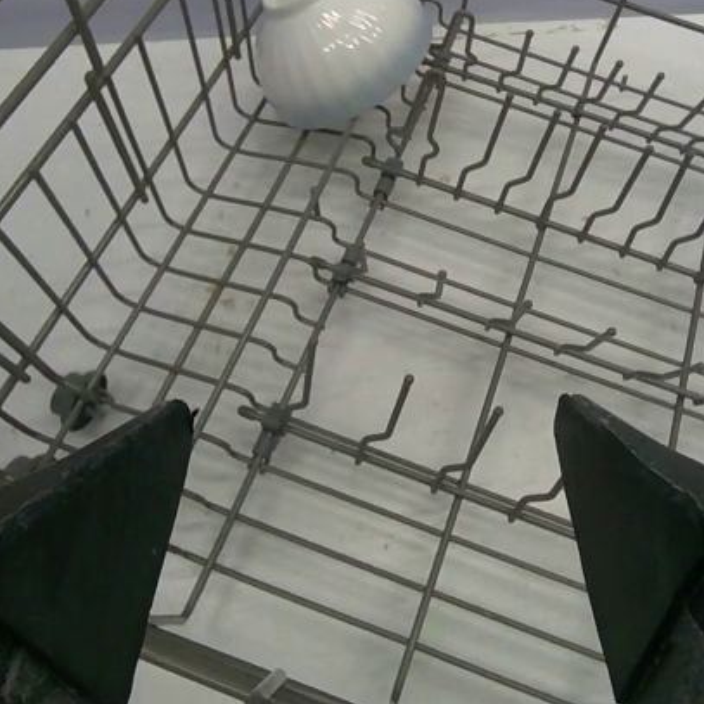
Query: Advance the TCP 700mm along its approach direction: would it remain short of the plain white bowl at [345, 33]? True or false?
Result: false
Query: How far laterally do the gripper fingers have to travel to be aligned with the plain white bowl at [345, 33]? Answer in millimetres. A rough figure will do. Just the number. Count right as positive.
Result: -29
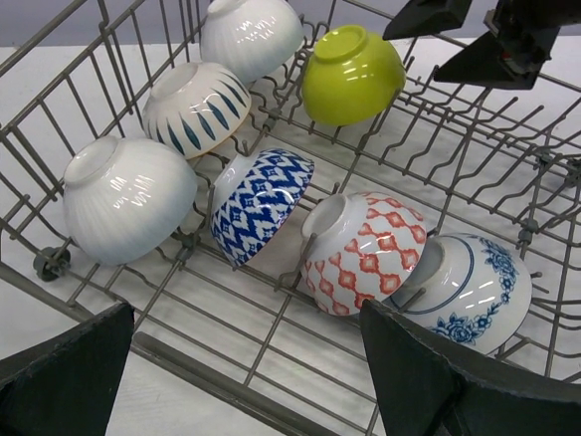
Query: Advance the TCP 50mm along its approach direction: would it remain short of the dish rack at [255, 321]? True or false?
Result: true
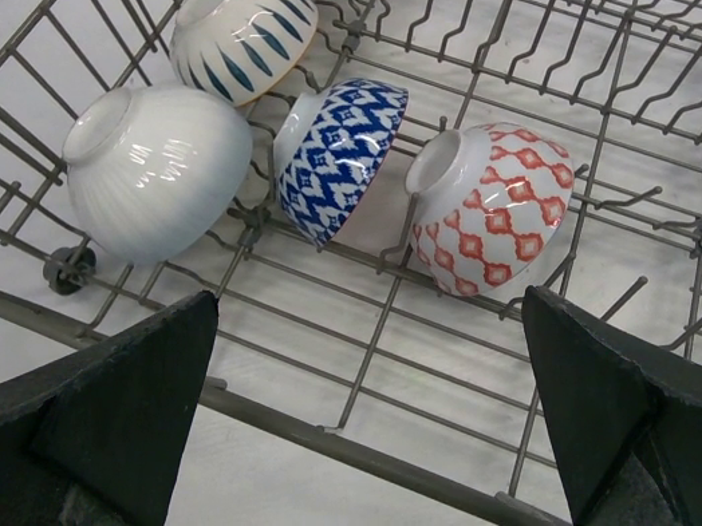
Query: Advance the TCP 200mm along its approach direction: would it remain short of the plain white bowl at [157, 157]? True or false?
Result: false
